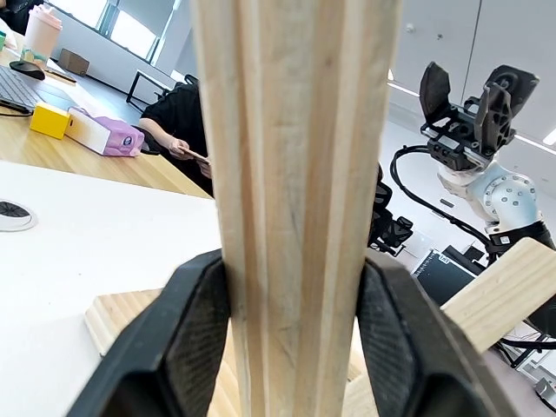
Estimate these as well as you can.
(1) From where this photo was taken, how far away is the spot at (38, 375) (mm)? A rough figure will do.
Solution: About 166mm
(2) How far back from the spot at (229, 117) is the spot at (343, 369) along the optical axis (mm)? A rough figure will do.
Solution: About 26mm
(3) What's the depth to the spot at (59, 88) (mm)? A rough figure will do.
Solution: About 873mm
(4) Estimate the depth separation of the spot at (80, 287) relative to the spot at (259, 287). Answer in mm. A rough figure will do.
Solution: About 163mm
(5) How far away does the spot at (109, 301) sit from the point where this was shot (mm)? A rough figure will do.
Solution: About 213mm
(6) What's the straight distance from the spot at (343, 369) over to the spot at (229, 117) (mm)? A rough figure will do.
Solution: About 87mm
